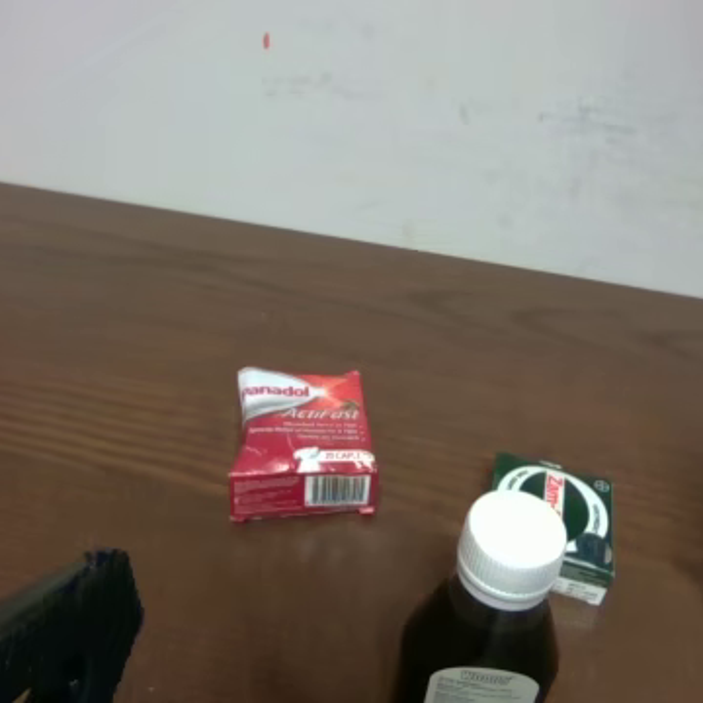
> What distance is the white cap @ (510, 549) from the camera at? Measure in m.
0.17
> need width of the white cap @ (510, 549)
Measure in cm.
3
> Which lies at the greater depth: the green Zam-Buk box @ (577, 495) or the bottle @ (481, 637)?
green Zam-Buk box
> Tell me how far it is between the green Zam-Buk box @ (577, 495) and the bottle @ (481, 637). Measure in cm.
15
